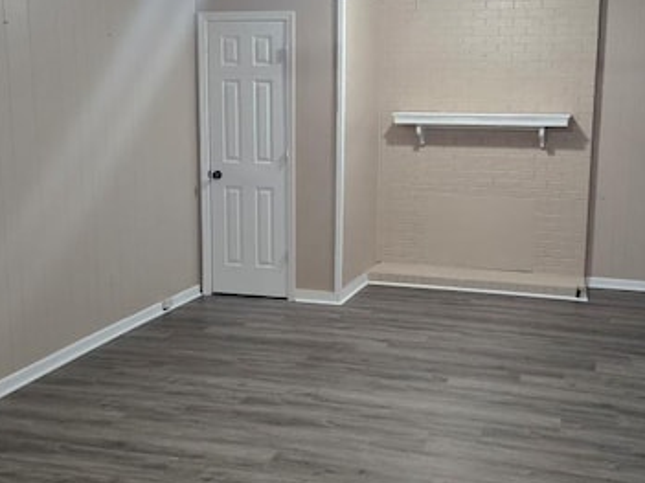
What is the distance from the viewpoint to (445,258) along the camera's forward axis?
6.53m

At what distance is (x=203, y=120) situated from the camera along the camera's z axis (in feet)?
19.1

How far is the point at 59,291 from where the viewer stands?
4511mm

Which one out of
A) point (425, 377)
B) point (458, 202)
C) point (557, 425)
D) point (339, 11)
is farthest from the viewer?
point (458, 202)

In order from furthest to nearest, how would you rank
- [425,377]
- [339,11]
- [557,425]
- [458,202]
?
[458,202]
[339,11]
[425,377]
[557,425]

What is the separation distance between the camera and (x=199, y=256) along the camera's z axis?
600 centimetres

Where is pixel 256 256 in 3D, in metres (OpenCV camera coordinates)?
(-0.51, 0.11, 5.93)

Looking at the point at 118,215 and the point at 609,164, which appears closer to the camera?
the point at 118,215

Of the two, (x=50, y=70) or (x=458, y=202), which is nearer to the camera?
(x=50, y=70)

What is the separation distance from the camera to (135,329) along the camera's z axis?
5205 mm

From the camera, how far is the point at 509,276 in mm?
6220

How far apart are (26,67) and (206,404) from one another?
80.7 inches

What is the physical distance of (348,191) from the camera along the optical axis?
584cm

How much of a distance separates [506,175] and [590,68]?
3.60 ft

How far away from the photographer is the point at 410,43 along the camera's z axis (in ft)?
20.7

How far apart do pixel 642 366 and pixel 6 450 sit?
11.4ft

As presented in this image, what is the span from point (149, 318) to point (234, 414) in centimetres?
174

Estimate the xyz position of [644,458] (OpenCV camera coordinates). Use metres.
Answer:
(1.44, 0.97, 3.34)

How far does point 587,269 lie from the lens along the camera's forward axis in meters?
6.23

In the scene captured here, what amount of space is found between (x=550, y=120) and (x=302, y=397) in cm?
319

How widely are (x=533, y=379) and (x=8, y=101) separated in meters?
3.24

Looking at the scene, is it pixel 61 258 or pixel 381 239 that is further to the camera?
pixel 381 239

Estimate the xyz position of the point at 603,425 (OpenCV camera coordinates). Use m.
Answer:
(1.39, 0.90, 3.67)
